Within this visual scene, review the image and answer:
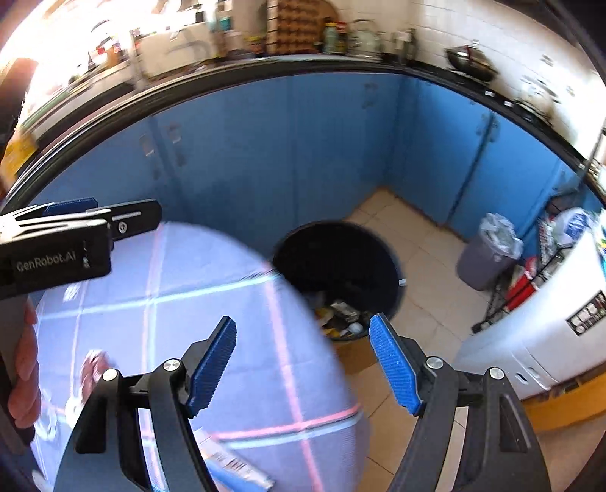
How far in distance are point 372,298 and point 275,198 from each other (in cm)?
47.2

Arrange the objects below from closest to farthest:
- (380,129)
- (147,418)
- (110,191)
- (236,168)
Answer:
(147,418) → (110,191) → (236,168) → (380,129)

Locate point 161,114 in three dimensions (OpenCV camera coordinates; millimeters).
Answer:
(-285, -289, 340)

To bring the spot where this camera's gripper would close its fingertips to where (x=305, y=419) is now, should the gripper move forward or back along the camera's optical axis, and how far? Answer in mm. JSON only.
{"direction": "forward", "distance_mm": 44}

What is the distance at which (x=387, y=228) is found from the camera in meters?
1.169

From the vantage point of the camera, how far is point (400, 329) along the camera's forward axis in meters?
0.829

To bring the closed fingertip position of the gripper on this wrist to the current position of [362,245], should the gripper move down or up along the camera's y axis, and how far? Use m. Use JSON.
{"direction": "up", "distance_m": 0.057}

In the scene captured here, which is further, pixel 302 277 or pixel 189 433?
pixel 302 277

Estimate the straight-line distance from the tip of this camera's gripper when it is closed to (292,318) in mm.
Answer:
110

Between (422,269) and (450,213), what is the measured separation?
0.378 meters

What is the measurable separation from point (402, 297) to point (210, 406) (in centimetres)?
29.7

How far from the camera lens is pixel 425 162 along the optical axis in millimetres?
1022

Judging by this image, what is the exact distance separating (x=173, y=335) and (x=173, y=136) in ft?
1.340

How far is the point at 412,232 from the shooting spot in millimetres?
1157

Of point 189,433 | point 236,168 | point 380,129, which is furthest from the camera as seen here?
point 380,129

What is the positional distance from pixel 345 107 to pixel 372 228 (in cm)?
64.7

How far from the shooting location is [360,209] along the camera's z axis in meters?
1.256

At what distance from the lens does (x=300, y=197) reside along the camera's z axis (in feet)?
2.791

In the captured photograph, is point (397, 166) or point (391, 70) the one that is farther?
point (397, 166)

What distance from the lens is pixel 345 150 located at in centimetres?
84.3

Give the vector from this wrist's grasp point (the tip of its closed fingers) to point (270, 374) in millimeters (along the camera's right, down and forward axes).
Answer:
(-32, 76, 71)

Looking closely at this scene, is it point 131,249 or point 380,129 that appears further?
point 380,129

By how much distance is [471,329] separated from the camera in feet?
2.641

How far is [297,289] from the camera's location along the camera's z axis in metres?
0.531

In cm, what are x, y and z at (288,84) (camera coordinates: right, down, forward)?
(-4.0, -46.3, 49.8)

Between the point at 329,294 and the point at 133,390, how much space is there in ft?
1.696

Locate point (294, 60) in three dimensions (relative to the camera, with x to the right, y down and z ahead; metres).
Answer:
(-0.024, -0.526, 0.459)
